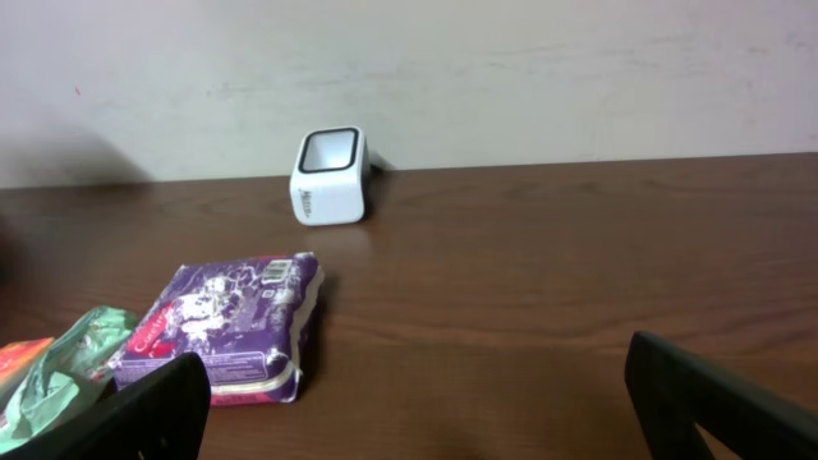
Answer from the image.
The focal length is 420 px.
[request] How far does the purple pack sit from the gripper fingertips?
[reply] about 9.5 in
[request] Given the gripper's current pointing direction, how far ahead of the fingertips is the white barcode scanner?
[reply] about 16.0 in
[request] Compute the lateral displacement of the white barcode scanner from the center of the fingertips.
[reply] left by 3.6 in
